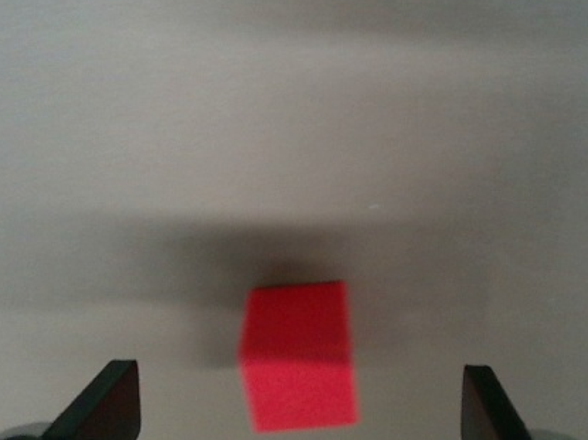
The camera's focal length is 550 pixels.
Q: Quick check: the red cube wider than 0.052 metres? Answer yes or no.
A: No.
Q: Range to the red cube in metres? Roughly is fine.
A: Approx. 0.16 metres.
